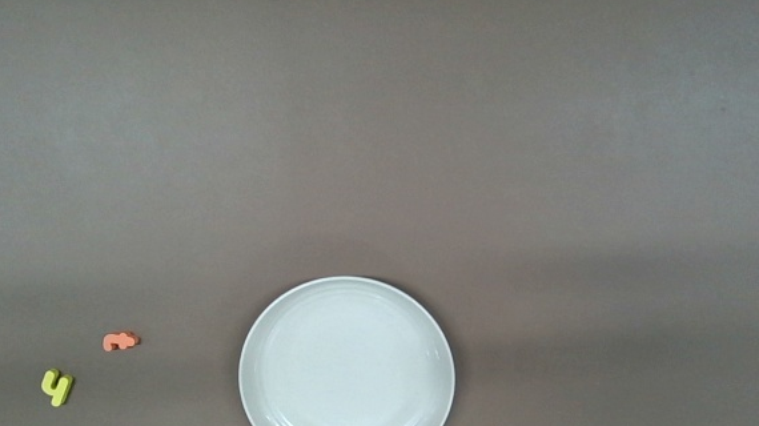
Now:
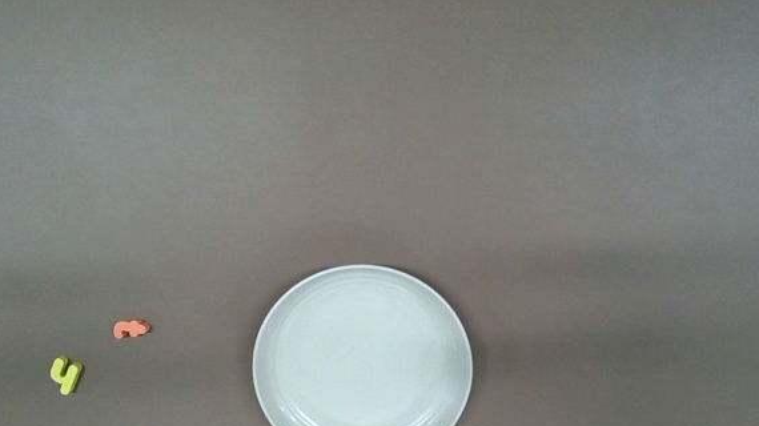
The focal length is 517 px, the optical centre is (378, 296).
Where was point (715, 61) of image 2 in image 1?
[686, 74]
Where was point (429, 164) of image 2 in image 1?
[409, 177]
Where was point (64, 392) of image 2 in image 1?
[55, 404]
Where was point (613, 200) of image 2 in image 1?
[590, 210]
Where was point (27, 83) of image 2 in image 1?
[17, 103]
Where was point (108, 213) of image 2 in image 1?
[97, 229]
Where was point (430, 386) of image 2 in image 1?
[414, 395]
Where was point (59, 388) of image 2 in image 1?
[50, 400]
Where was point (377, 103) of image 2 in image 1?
[357, 118]
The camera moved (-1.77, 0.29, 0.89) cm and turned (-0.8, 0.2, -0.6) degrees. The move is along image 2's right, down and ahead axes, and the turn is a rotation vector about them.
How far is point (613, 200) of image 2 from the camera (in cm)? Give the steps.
Match in image 1: (590, 210)
Lens distortion: small
Without the rotation = (590, 210) rotated by (0.8, -0.2, 0.6) degrees = (589, 205)
Shift in x = 589 - 613 = -24 px
Pixels from centre = 589 - 378 = 211 px
Depth = (focal length × move right - pixels from centre × move ahead) / shift = (517 × (-1.77) - 211 × 0.89) / (-24) = (-915.09 - 187.79) / (-24) = -1102.88 / (-24) = 46.0 cm
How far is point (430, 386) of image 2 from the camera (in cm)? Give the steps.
Match in image 1: (414, 395)
Lens distortion: small
Without the rotation = (414, 395) rotated by (0.8, -0.2, 0.6) degrees = (411, 388)
Shift in x = 411 - 430 = -19 px
Pixels from centre = 411 - 378 = 33 px
Depth = (focal length × move right - pixels from centre × move ahead) / shift = (517 × (-1.77) - 33 × 0.89) / (-19) = (-915.09 - 29.37) / (-19) = -944.46 / (-19) = 49.7 cm
